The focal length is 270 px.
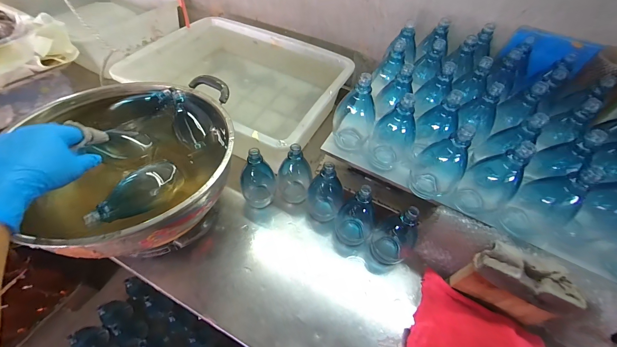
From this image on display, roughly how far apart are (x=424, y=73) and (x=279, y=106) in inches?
14.30

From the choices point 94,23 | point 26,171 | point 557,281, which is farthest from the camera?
point 94,23

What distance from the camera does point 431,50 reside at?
1.687 ft

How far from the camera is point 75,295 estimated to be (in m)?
0.956

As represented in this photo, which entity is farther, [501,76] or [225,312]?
[501,76]

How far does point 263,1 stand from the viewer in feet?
2.571

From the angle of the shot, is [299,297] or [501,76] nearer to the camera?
[299,297]

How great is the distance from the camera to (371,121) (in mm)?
479

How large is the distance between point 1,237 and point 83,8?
1.237 metres

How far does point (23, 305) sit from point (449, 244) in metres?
1.250

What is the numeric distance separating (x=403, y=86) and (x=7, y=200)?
0.523m

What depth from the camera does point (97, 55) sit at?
760 mm

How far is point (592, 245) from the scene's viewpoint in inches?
17.49

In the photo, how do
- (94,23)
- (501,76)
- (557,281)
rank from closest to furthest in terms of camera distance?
(557,281)
(501,76)
(94,23)

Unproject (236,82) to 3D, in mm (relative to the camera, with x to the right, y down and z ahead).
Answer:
(-206, -263, 764)

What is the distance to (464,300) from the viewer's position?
0.454 m

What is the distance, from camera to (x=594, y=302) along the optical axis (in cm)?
38.5

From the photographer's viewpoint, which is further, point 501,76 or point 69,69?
point 69,69

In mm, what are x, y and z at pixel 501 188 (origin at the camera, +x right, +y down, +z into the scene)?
(316, 24, 436)

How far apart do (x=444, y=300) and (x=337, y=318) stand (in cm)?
19.8

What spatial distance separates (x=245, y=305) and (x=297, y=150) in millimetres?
286

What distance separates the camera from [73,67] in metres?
0.772

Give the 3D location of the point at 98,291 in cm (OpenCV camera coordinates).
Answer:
(-80.4, 45.2, 101.8)
